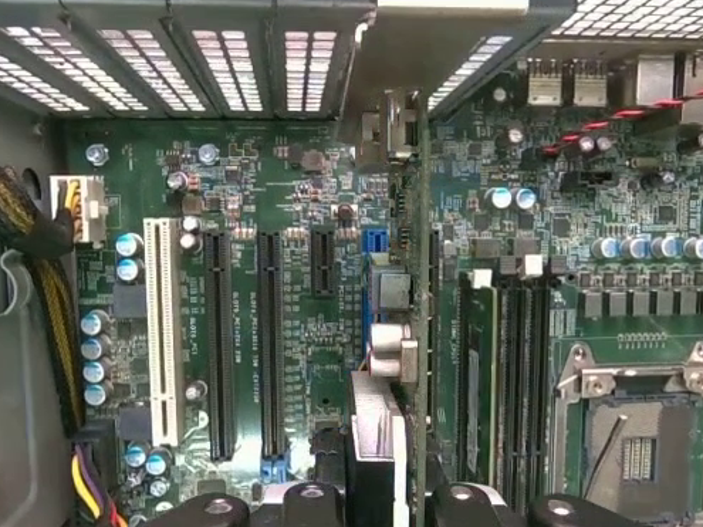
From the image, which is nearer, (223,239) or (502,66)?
(502,66)

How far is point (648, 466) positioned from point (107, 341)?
0.233 meters

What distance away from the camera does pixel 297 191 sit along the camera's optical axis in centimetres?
22.0

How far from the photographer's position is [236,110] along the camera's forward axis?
0.663 ft

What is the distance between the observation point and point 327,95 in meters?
0.184

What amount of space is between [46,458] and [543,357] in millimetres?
195

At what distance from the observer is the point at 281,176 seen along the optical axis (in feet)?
0.719

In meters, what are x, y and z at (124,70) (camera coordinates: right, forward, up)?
(-0.061, 0.151, 0.052)

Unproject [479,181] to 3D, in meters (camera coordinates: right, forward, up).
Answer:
(0.051, 0.227, 0.033)

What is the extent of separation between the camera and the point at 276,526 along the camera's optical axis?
102mm

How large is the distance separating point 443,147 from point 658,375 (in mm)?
134

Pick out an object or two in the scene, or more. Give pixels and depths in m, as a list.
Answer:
- empty processor socket (635, 436): 0.237 m
- motherboard (317, 195): 0.221 m
- gpu (379, 436): 0.120 m

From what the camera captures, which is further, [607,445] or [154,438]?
[607,445]

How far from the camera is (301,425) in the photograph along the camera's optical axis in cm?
22.4

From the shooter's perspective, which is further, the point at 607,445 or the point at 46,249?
the point at 607,445

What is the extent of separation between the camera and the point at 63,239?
0.162m

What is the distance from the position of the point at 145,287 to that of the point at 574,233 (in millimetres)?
172

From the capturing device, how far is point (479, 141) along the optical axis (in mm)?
227
